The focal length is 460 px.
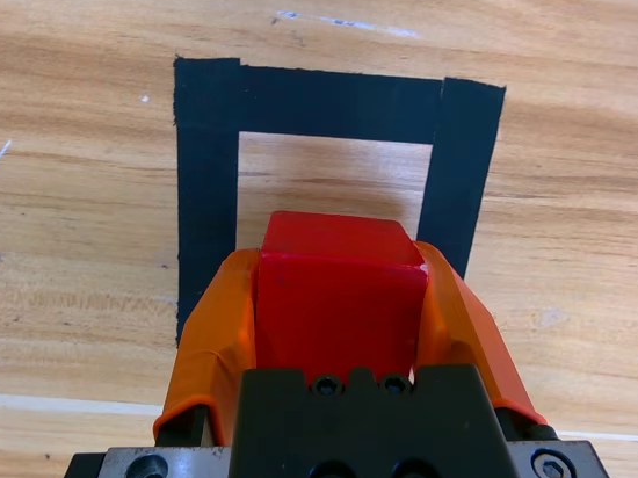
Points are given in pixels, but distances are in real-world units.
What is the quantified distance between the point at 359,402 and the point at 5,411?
175 mm

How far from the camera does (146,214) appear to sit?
0.152 m

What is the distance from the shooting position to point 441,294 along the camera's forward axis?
0.110 metres

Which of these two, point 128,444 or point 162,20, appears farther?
point 128,444

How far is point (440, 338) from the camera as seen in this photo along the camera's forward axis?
0.101 meters

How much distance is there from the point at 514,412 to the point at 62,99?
0.149 metres

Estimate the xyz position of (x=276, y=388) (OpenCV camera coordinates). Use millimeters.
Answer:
(-7, 24, 73)

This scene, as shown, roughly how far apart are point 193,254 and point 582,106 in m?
0.136

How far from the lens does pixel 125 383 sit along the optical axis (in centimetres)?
17.4

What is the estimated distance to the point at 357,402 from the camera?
0.071 meters

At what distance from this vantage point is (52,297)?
16.1 centimetres

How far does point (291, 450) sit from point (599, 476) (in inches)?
1.86

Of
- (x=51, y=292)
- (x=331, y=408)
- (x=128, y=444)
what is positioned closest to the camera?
(x=331, y=408)

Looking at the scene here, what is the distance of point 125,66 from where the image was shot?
136 mm

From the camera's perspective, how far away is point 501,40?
0.455ft

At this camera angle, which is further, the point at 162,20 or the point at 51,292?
the point at 51,292

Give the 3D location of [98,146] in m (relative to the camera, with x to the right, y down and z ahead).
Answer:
(-0.071, -0.030, 0.144)

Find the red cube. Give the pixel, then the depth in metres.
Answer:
(332, 294), 0.111 metres
